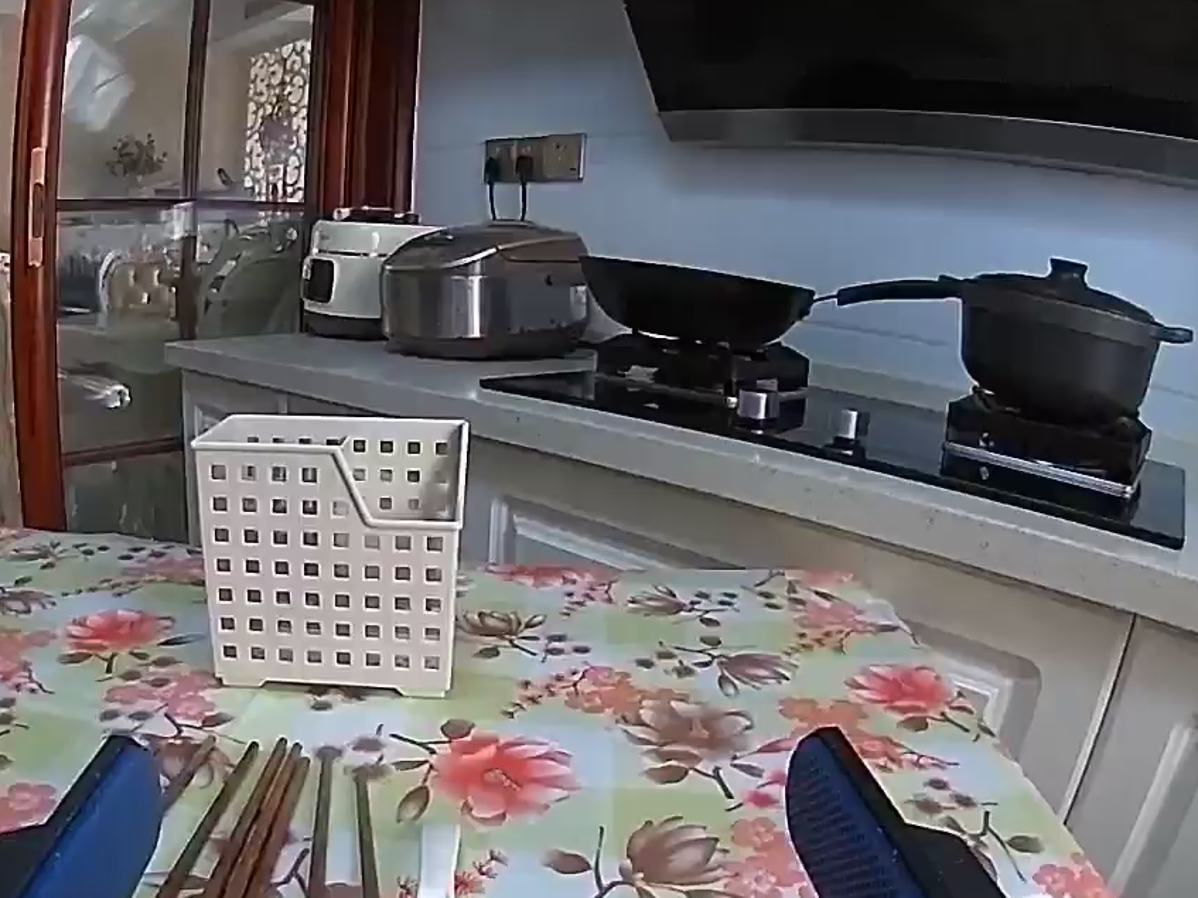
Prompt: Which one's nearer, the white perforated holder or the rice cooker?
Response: the white perforated holder

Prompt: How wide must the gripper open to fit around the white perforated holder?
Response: 5.6 inches

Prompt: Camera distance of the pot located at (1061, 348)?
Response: 26.7 inches

